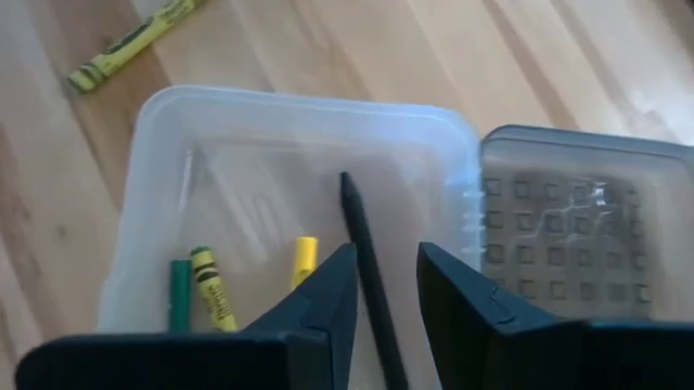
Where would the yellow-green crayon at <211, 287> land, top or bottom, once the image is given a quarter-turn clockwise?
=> top
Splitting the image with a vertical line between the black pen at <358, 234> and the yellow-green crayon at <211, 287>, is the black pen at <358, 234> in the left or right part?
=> right
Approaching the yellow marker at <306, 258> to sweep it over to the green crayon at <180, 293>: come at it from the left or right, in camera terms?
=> right
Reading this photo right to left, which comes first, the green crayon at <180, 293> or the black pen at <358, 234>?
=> the black pen
